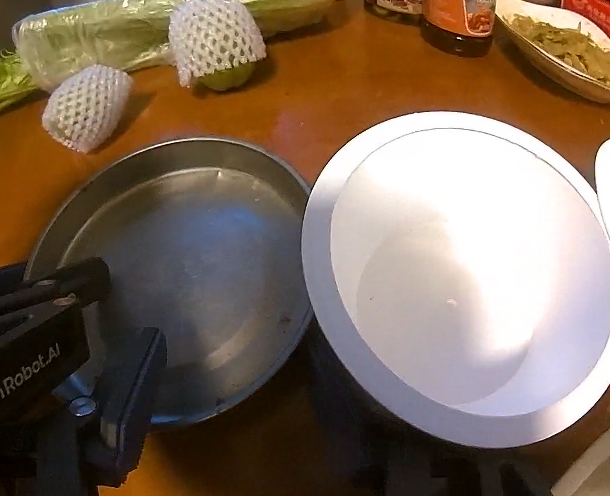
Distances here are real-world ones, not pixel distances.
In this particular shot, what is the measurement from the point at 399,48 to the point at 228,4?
0.457 feet

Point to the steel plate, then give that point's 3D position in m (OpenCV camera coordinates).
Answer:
[185, 265], at (-0.053, 0.008, 0.154)

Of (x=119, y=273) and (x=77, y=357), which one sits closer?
(x=77, y=357)

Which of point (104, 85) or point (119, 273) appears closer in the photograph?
point (119, 273)

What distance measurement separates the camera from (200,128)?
20.9 centimetres

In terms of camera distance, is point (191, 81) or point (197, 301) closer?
point (197, 301)

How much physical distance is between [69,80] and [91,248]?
0.415ft

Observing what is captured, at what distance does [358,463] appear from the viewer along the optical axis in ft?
0.215

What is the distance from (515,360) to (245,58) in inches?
8.26

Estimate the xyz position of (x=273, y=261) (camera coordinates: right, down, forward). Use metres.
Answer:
(-0.013, 0.006, 0.153)

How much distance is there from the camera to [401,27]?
271 millimetres

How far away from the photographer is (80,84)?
0.181 metres

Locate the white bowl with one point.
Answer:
(465, 282)

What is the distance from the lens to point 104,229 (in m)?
0.164

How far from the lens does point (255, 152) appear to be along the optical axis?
15.9 cm

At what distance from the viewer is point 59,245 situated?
14.9 centimetres

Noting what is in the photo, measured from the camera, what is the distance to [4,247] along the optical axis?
171mm

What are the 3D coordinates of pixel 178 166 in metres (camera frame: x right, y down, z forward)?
(-0.065, -0.043, 0.176)

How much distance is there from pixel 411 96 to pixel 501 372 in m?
0.173
